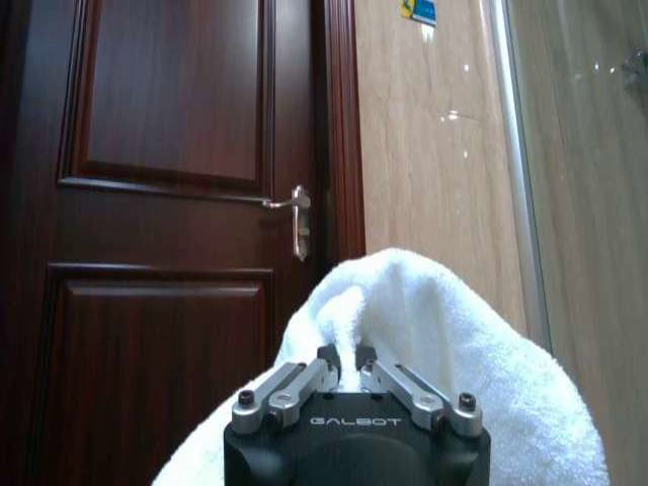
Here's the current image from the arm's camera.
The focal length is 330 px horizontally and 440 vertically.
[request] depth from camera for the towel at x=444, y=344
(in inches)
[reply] 8.0 in
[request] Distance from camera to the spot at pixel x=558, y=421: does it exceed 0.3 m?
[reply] no
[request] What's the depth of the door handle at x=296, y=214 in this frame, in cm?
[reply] 83.8 cm
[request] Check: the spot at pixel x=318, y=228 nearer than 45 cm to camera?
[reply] no
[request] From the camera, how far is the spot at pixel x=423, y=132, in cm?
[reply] 90.0 cm
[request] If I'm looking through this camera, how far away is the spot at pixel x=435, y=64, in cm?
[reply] 95.9 cm
